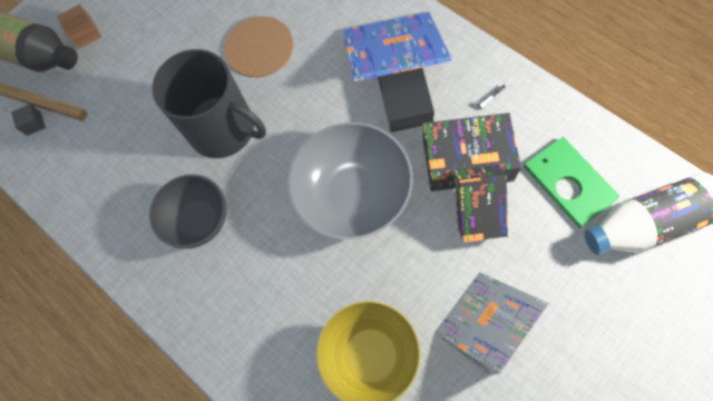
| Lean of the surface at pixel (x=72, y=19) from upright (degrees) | 90 |
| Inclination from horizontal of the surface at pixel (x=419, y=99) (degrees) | 0 |
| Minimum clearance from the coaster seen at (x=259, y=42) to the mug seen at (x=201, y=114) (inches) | 1.4 |
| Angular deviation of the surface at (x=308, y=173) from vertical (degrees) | 41 |
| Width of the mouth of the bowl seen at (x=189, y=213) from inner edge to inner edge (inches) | 3.3 |
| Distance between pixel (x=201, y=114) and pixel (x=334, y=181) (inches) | 7.0 |
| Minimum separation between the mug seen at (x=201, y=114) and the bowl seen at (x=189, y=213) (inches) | 1.4 |
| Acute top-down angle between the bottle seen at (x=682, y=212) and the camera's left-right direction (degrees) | 20 |
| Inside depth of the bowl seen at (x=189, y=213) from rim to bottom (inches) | 1.3 |
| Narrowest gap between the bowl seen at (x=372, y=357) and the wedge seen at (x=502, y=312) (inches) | 1.6 |
